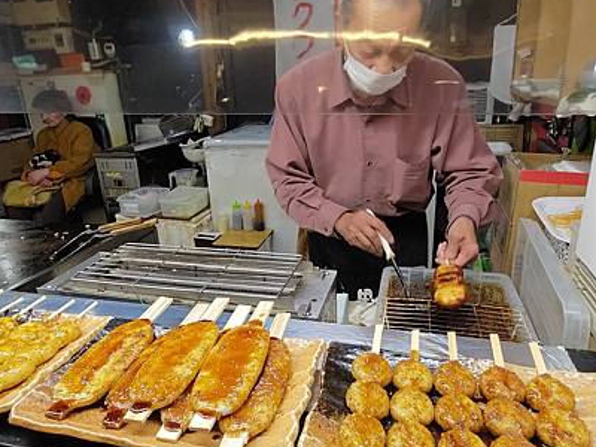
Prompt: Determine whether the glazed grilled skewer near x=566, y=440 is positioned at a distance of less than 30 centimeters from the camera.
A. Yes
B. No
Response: B

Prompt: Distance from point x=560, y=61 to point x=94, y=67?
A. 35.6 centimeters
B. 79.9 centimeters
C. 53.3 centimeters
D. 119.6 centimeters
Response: C

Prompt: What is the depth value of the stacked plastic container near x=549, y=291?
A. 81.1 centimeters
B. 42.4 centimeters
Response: A

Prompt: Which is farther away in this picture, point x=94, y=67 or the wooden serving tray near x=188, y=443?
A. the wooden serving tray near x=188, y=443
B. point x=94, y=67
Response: B

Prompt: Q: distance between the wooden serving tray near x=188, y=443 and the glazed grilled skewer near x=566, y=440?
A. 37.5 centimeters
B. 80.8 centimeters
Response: A

